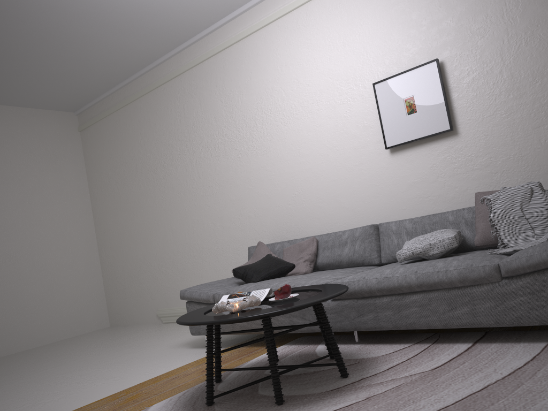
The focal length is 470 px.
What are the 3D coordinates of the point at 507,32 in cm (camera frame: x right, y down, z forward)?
(154, -125, 341)

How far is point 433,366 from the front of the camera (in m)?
2.31

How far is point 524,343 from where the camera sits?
7.92ft

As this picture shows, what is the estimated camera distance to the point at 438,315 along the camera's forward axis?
2.65 metres

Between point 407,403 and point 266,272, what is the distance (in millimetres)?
2089

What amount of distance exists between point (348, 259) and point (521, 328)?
1.45 meters

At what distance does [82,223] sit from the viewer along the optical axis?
6.86 metres

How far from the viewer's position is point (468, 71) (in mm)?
3597

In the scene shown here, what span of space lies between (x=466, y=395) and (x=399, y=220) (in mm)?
1940

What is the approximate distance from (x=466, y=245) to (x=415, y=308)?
31.8 inches

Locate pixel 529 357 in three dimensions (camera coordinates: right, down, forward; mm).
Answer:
(1092, 699, 2192)

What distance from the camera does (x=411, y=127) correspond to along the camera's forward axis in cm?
383

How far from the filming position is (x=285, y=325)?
3339 millimetres

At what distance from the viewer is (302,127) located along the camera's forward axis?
4574 millimetres

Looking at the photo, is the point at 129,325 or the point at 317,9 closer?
the point at 317,9

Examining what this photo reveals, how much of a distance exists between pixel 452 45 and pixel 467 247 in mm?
1570

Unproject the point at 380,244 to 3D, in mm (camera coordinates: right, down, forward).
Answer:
(698, 306, 3789)

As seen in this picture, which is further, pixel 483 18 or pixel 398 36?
pixel 398 36

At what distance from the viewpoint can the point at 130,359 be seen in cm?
407

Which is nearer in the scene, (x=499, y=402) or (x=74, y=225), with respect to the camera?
(x=499, y=402)

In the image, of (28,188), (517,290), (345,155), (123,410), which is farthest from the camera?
(28,188)

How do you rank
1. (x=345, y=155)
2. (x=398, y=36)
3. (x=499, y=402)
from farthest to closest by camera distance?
1. (x=345, y=155)
2. (x=398, y=36)
3. (x=499, y=402)

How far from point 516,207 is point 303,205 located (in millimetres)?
2103
